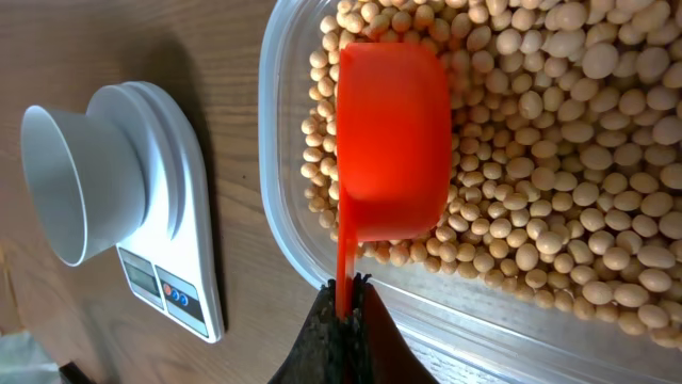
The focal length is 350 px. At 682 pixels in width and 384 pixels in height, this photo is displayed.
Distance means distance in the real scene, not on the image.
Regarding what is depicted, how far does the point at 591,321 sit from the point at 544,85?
0.225ft

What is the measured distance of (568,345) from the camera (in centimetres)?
9.8

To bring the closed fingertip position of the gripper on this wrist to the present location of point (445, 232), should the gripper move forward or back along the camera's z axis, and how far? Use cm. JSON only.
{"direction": "forward", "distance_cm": 2.6}

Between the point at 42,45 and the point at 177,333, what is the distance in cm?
39.8

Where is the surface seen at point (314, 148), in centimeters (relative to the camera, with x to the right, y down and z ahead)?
(-0.9, -1.6, 13.3)

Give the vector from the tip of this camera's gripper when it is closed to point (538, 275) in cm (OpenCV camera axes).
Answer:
(6.3, -0.8, 1.2)

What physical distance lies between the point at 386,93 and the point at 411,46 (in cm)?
2.0

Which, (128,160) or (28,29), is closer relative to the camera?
(128,160)

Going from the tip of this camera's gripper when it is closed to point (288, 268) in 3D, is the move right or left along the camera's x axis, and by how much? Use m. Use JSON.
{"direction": "left", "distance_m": 0.035}

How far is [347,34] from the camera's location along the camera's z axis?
4.60 inches

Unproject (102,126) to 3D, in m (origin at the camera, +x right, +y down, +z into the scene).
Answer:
(-0.169, -0.046, 0.247)

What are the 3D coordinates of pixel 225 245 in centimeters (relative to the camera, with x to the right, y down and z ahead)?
(-9.2, 4.6, 28.4)

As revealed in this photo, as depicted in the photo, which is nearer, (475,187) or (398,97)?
(398,97)

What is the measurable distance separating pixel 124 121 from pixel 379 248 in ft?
0.753

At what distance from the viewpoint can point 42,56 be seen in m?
0.440

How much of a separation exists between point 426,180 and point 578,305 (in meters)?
0.060

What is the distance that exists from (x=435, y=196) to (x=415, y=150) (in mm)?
14

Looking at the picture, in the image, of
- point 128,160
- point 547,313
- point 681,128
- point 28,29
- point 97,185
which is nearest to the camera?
point 681,128

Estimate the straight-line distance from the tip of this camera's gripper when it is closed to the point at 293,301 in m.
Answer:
0.164

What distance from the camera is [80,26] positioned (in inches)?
14.19

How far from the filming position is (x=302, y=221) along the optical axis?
136mm

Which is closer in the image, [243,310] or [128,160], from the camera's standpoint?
[128,160]

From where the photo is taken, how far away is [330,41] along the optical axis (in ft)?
0.391

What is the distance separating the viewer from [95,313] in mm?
513

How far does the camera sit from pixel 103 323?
1.641 ft

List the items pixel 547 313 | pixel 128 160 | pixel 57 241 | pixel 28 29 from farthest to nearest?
pixel 28 29 > pixel 57 241 > pixel 128 160 > pixel 547 313

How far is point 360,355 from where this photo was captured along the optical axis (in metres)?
0.068
